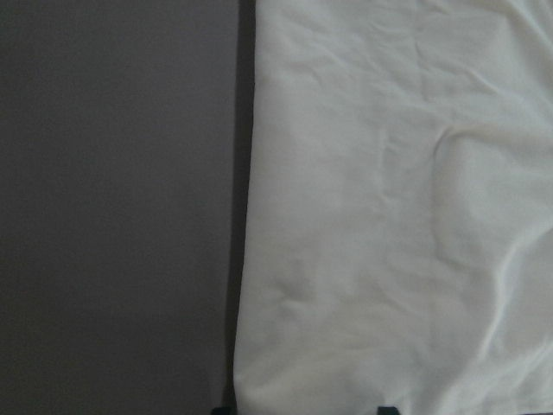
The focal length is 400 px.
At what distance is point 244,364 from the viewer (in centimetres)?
15.5

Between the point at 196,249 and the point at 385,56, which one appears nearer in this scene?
the point at 196,249

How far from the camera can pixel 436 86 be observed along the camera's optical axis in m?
0.20

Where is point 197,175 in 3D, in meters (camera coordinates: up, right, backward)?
(0.014, -0.032, -0.161)

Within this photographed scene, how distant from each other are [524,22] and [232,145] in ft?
0.57

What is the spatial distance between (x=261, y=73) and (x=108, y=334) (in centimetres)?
11.9

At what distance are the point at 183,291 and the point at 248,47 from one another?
0.352ft

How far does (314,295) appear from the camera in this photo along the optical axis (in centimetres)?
16.2

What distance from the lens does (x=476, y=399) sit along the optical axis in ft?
0.59

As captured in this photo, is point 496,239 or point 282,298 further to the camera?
point 496,239

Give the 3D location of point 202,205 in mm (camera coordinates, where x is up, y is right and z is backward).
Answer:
(2, -30, -160)

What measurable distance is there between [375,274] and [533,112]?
0.425 ft

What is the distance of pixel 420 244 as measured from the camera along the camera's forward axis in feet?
0.60

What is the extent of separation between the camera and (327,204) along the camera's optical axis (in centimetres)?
17.1

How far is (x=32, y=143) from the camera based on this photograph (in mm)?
143

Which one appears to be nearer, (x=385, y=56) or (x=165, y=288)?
(x=165, y=288)

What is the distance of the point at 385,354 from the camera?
0.16 m

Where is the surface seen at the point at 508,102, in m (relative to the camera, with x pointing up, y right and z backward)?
(0.055, 0.119, -0.207)

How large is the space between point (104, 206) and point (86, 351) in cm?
5.2

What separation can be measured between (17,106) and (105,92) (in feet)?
0.10

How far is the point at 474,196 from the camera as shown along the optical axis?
193 millimetres
